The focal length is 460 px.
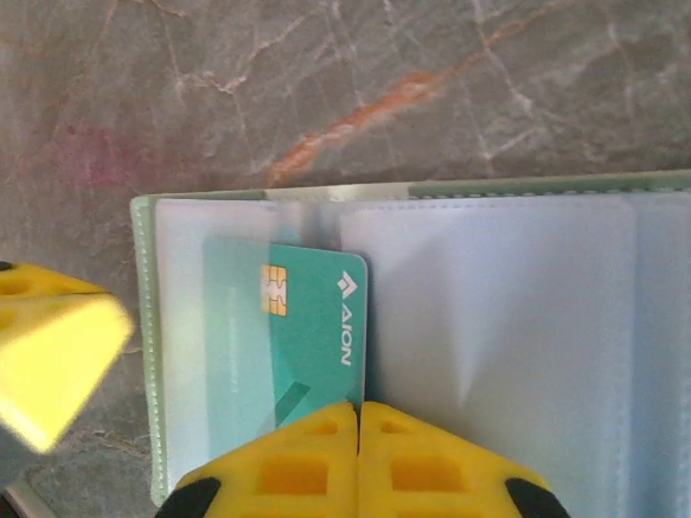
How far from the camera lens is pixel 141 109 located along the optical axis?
0.158 meters

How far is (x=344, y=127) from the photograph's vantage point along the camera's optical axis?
0.103 meters

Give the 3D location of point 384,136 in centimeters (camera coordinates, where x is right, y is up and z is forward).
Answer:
(0.8, 2.5, 9.6)

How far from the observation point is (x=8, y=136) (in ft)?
0.807

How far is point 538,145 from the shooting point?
0.076m

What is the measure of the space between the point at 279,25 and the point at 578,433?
10.8cm

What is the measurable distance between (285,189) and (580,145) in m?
0.069

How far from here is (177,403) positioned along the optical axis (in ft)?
0.473

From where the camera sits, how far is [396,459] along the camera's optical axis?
0.071 meters

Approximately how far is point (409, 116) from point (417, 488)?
0.222 feet

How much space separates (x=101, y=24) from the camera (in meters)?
0.171

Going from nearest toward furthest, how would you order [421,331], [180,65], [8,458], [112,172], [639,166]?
1. [639,166]
2. [421,331]
3. [8,458]
4. [180,65]
5. [112,172]

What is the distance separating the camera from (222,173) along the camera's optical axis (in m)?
0.132

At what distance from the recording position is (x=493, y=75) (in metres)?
0.080

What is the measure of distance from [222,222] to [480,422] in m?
0.076

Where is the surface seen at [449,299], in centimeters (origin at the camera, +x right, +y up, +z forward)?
(1.9, -0.7, 8.3)

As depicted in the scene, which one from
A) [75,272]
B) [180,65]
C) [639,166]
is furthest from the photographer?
[75,272]

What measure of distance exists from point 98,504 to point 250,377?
0.158 metres

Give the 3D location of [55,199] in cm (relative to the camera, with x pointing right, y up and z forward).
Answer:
(-13.2, 2.7, 21.4)

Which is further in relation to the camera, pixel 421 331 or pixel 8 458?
pixel 8 458

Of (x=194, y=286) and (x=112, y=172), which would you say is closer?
(x=194, y=286)

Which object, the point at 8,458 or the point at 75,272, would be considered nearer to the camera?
the point at 8,458
